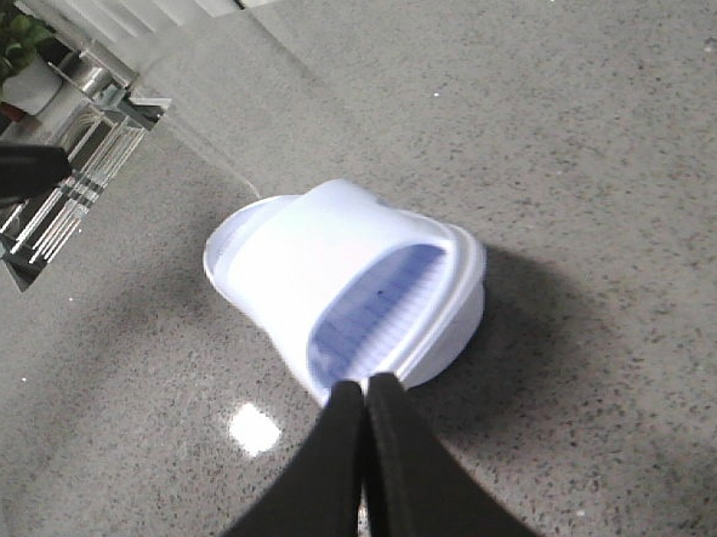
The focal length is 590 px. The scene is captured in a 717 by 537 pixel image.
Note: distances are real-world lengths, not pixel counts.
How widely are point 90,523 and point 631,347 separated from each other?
0.372m

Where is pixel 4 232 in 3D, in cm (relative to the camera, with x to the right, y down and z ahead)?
(-64.0, -6.6, 109.1)

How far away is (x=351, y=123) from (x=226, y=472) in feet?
0.961

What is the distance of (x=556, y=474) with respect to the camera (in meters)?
0.240

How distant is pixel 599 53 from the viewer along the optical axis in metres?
0.357

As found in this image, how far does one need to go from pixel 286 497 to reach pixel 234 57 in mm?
817

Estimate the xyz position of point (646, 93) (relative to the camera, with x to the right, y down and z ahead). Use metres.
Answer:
(0.154, -0.094, 0.317)

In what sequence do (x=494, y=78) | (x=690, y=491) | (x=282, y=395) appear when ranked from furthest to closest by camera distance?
(x=494, y=78)
(x=282, y=395)
(x=690, y=491)

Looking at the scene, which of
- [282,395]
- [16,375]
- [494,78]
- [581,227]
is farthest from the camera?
[16,375]

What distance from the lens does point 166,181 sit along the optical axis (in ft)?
2.320

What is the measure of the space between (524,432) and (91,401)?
0.399m

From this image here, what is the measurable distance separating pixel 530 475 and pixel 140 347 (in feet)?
1.230

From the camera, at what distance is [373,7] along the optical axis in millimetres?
607

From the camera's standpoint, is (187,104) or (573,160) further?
(187,104)

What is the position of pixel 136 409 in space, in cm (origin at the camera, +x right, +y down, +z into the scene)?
(-17.1, 10.8, 46.4)

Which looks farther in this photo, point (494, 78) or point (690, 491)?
point (494, 78)

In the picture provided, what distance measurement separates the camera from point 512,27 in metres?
0.429

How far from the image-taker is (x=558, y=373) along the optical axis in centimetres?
26.2

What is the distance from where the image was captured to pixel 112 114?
1.132 meters

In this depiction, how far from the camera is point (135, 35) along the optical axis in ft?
4.397

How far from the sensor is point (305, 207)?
28.5cm

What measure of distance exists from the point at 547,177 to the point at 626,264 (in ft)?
0.257

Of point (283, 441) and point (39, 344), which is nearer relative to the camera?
point (283, 441)
